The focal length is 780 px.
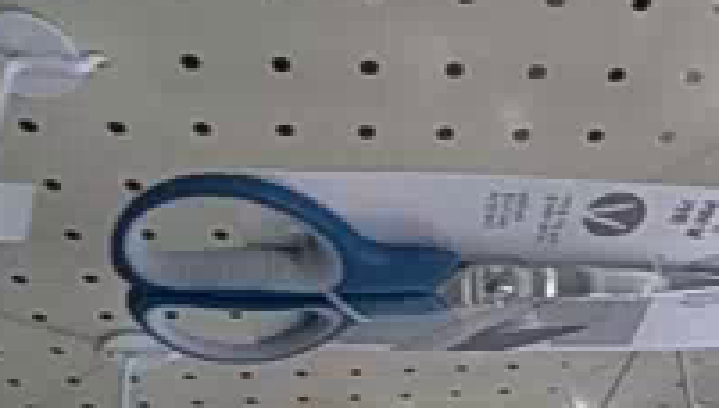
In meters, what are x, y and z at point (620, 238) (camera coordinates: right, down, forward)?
(0.071, 0.009, 0.206)

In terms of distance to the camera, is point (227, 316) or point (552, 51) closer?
point (552, 51)

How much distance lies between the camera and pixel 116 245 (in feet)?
0.662

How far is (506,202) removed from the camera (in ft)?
0.651

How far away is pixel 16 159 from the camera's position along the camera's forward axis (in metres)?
0.294

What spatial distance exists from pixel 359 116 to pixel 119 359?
194mm

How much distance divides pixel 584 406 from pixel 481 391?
0.075 metres

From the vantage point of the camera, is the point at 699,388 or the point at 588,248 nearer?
the point at 588,248

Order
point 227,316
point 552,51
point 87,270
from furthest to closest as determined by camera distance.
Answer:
point 227,316 > point 87,270 > point 552,51

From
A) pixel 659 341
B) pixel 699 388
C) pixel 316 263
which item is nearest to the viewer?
pixel 316 263

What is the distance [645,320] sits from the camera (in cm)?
23.1

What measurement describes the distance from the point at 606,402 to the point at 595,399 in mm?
11

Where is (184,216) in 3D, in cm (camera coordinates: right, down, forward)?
(-6.8, 0.6, 31.9)

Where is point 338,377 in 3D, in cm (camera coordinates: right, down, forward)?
(-1.1, 9.5, 42.0)

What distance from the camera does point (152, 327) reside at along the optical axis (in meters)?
0.224

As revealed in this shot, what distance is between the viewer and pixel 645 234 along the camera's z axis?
0.205m

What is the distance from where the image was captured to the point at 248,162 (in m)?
0.298

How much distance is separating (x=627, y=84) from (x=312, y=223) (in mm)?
141

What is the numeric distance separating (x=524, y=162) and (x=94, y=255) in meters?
0.181

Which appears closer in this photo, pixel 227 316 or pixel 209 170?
pixel 209 170

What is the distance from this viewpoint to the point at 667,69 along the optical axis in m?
0.267

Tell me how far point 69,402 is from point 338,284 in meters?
0.282

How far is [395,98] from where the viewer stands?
0.906ft
